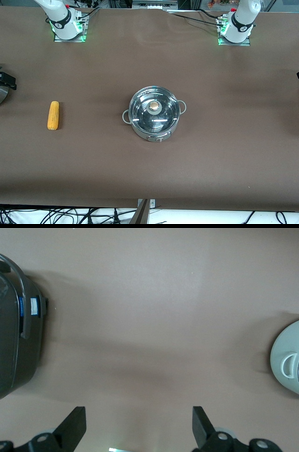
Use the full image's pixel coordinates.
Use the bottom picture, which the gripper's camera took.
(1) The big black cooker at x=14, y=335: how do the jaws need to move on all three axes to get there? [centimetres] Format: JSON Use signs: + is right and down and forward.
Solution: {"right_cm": -31.7, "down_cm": -5.4, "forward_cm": 27.0}
